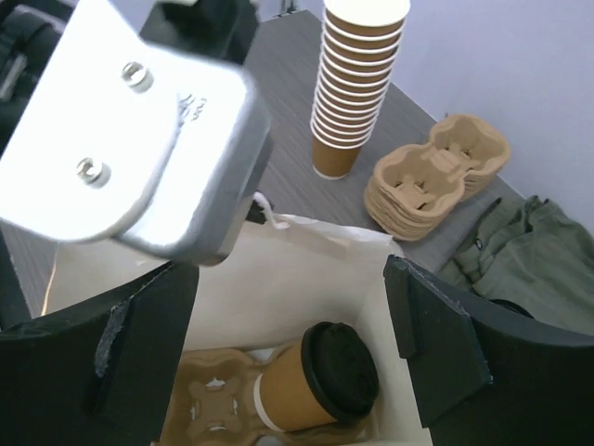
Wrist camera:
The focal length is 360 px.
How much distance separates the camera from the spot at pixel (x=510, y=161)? around 23.3 in
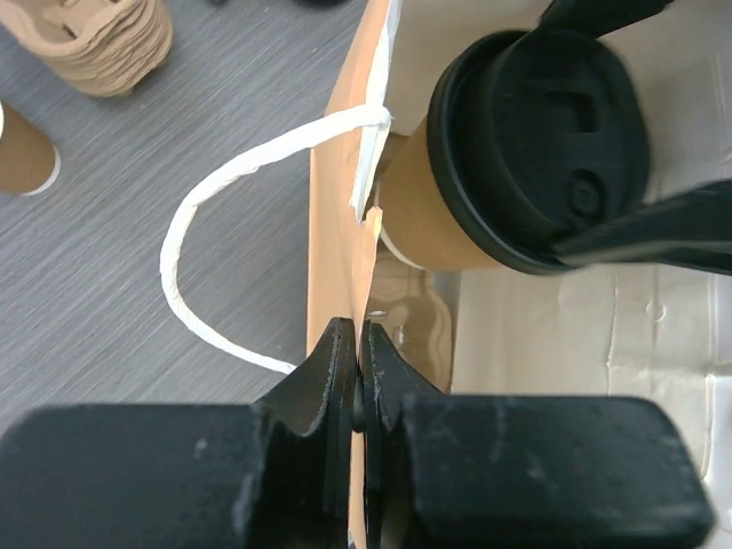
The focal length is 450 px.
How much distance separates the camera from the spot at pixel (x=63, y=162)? around 16.5 in
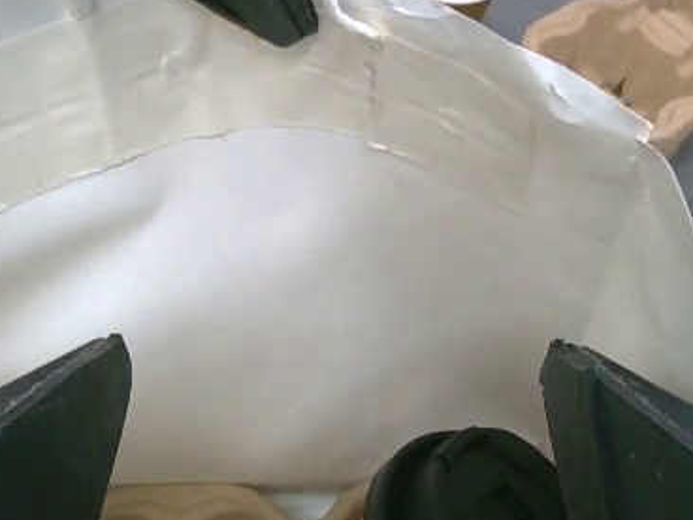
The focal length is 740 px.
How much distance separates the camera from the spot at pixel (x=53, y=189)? around 7.9 in
